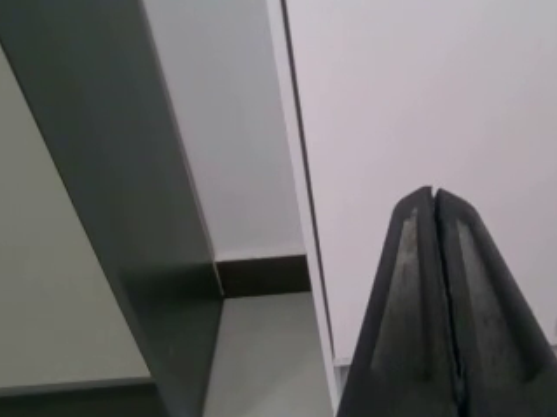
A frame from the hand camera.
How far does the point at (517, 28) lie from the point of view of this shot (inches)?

~18.9 in

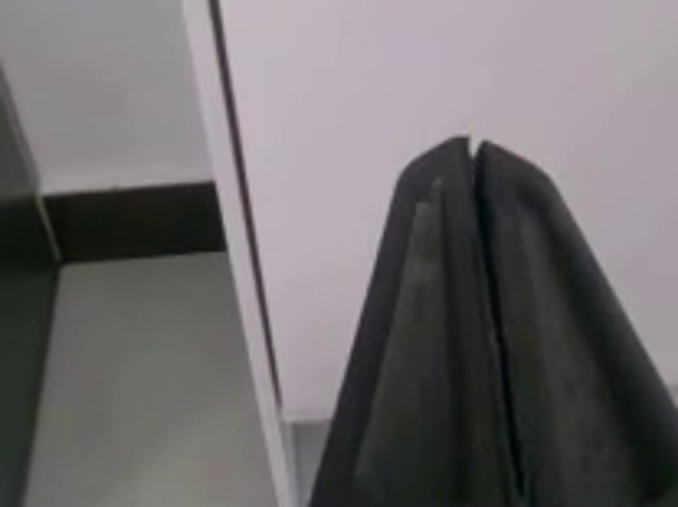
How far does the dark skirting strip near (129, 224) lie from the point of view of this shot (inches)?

~40.2 in

